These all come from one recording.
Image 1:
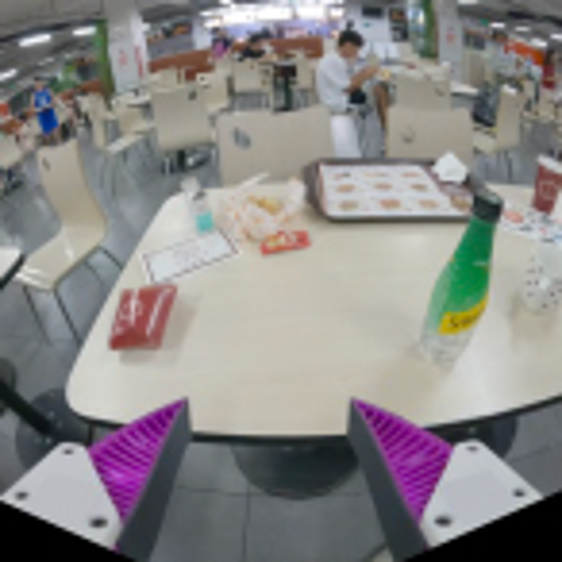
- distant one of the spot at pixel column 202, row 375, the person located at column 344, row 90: the person located at column 344, row 90
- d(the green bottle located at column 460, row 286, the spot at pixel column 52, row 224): 288.3cm
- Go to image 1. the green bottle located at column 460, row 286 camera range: 30.2cm
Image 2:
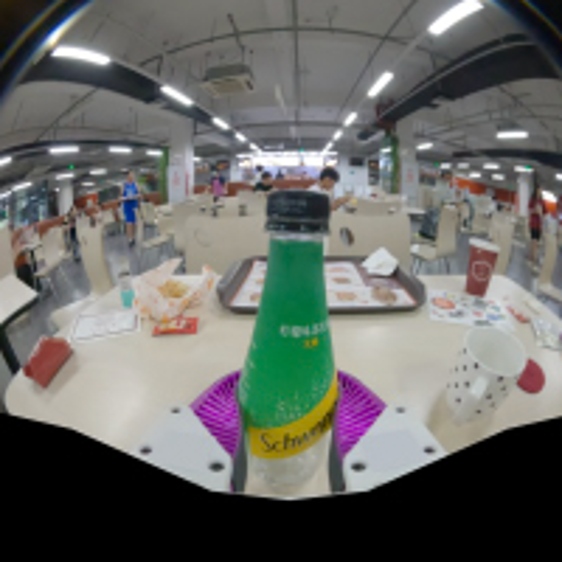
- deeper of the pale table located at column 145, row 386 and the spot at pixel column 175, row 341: the spot at pixel column 175, row 341
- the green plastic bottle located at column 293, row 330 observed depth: 8.9cm
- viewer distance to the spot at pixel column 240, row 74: 281.6cm
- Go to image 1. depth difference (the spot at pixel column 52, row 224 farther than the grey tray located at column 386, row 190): 156.7cm
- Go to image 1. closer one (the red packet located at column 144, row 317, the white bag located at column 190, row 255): the red packet
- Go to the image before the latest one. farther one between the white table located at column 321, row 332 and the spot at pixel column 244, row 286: the spot at pixel column 244, row 286
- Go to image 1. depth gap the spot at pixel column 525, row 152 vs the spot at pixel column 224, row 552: 222.8cm
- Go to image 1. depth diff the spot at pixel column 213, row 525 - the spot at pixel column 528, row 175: -166.3cm
